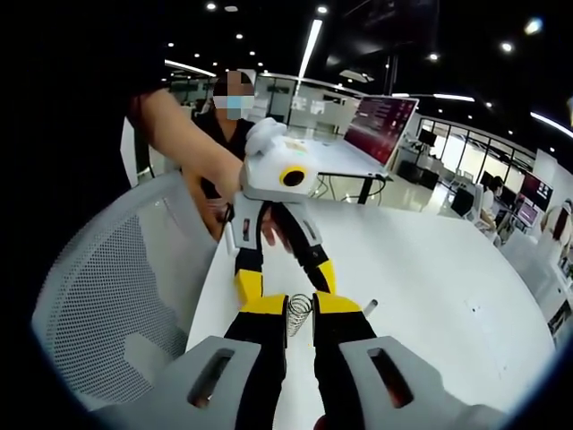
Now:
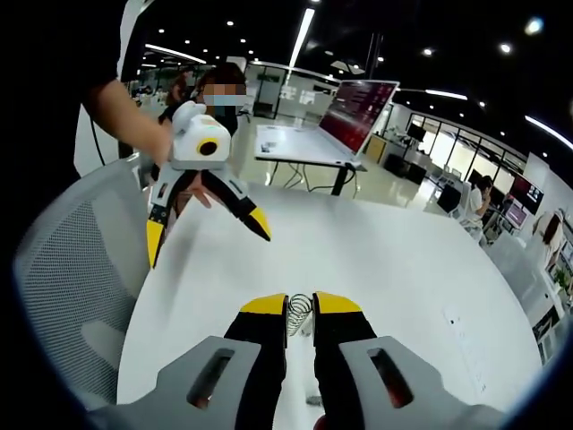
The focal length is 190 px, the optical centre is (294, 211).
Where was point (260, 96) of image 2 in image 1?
[272, 107]
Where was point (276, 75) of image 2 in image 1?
[286, 86]
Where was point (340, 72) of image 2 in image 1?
[349, 80]
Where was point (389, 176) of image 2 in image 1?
[403, 182]
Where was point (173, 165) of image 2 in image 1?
moved
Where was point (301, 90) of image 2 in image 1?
[311, 100]
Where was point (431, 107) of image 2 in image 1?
[440, 110]
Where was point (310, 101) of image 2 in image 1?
[320, 111]
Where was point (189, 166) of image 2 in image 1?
moved
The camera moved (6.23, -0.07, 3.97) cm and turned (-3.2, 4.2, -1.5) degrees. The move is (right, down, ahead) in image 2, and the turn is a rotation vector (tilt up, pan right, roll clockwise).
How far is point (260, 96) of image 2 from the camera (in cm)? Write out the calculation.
Match in image 1: (272, 107)
Lens distortion: too large to triangulate
Depth ≈ 497.6 cm
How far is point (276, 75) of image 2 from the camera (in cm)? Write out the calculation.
Match in image 1: (286, 86)
Lens distortion: too large to triangulate
Depth ≈ 461.7 cm
